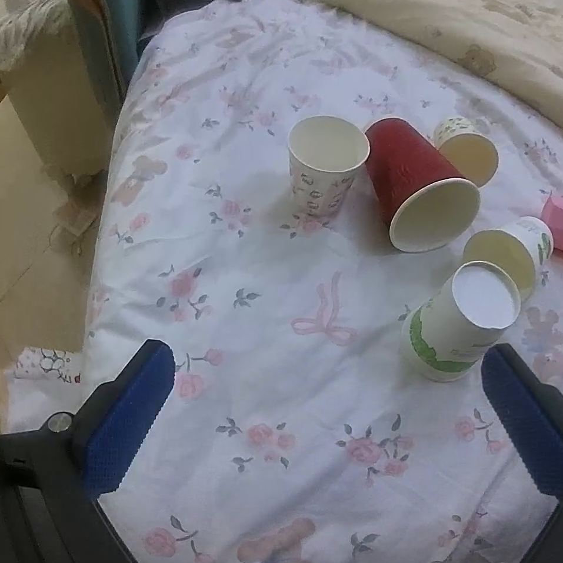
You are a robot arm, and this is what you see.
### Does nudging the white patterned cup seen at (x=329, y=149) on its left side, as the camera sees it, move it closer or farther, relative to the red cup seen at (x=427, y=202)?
closer

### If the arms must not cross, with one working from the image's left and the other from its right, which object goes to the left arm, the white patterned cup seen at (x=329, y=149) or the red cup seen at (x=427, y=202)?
the white patterned cup

